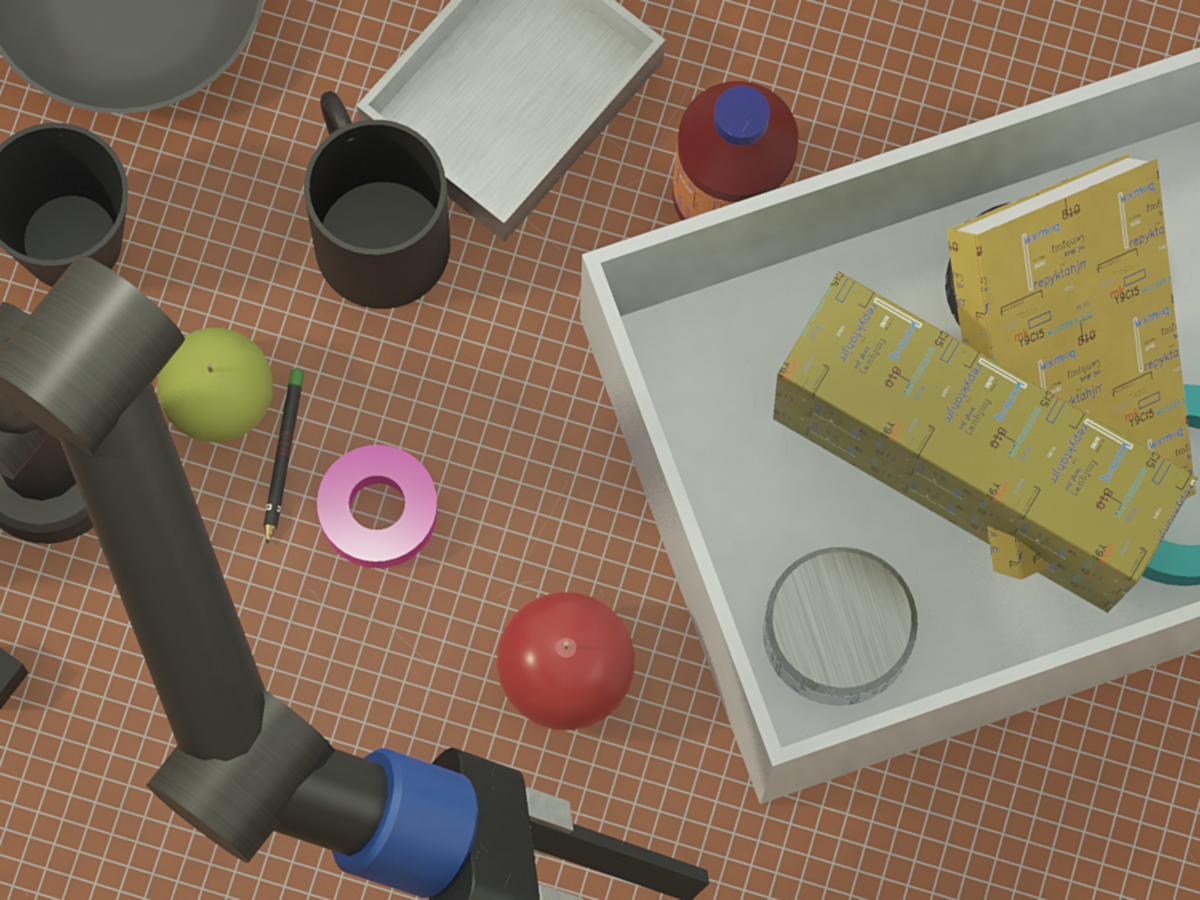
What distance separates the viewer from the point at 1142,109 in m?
2.18

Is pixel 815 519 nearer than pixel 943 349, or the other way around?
pixel 943 349

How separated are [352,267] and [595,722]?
11.32 inches

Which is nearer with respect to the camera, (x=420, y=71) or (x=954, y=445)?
(x=954, y=445)

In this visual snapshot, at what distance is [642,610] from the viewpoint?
2167 millimetres

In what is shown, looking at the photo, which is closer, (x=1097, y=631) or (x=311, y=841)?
(x=311, y=841)

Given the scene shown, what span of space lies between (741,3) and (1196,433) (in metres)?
0.37

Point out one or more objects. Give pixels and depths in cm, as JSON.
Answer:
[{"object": "pen", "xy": [283, 452], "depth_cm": 218.0}, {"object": "cup", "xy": [60, 199], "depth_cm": 222.1}]

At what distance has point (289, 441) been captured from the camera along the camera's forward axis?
218.2 centimetres

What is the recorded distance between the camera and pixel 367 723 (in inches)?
84.59

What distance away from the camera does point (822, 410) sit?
2.04 m

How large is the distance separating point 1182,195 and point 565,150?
0.36 meters

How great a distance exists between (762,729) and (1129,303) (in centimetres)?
31.4

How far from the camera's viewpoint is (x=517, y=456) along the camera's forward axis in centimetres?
219.0

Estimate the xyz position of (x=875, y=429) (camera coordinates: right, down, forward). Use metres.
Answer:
(0.144, -0.011, 2.010)

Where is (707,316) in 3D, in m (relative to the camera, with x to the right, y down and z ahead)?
(0.062, -0.077, 2.210)

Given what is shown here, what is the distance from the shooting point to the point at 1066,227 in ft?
6.75

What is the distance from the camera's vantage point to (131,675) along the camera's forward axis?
84.78 inches
